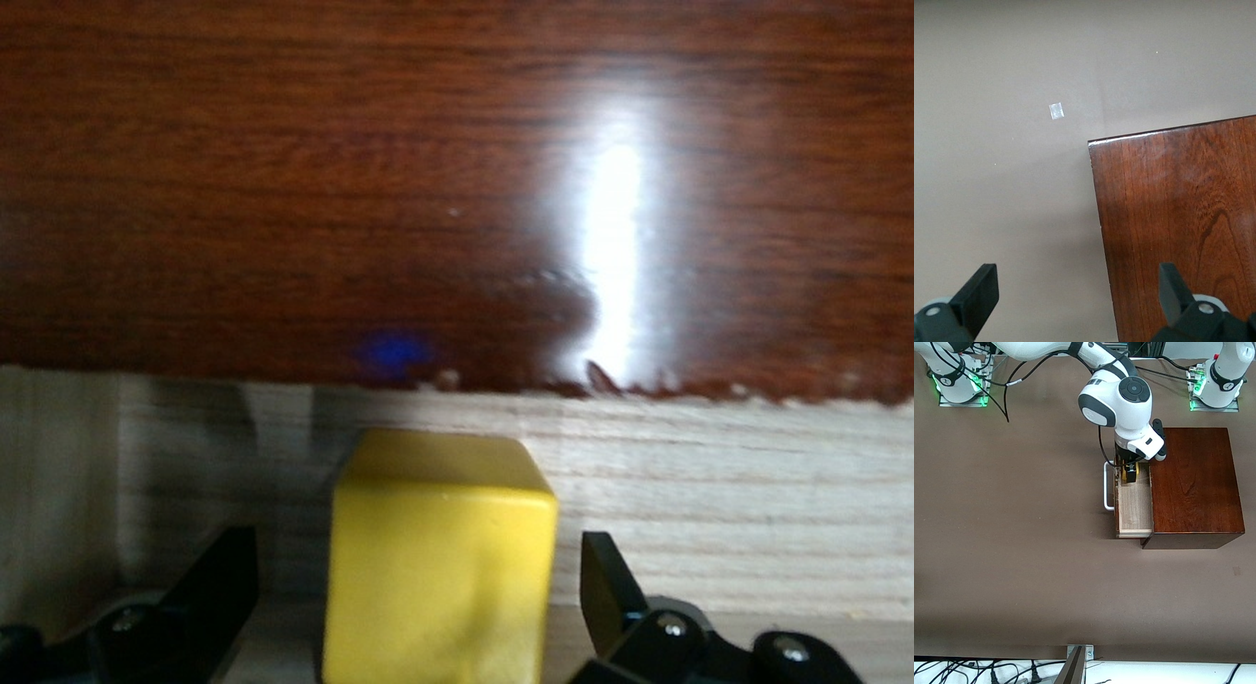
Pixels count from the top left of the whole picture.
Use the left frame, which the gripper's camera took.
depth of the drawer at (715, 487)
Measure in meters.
0.177 meters
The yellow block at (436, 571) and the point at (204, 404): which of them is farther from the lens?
the point at (204, 404)
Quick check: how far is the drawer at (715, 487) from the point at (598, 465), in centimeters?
3.9 centimeters
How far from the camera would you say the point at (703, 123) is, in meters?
0.082 meters
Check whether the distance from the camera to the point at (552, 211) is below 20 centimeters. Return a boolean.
true
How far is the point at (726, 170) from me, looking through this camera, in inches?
3.2 inches
